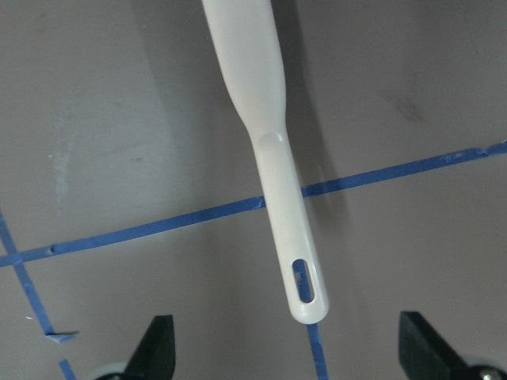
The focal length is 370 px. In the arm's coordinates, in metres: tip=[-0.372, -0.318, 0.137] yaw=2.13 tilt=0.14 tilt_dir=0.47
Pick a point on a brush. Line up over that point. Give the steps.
Brush: at (269, 119)
Going straight down, the gripper lands at: (277, 255)
Error right in the picture ≈ -0.004 m
Error up in the picture ≈ 0.083 m
Picture right, in the arm's axes = (cos(yaw), sin(yaw)) = (cos(2.13), sin(2.13)) = (-0.531, 0.848)
Picture up, in the arm's axes = (-sin(yaw), cos(yaw)) = (-0.848, -0.531)
Move = error right · picture right + error up · picture up = -0.004 · (-0.531, 0.848) + 0.083 · (-0.848, -0.531) = (-0.068, -0.047) m
Goal = tip + move = (-0.372, -0.318) + (-0.068, -0.047) = (-0.440, -0.365) m
Length of the move = √((-0.068)² + (-0.047)²) = 0.083 m
Already lined up (within 0.02 m)? 0.083 ≥ 0.02, so no
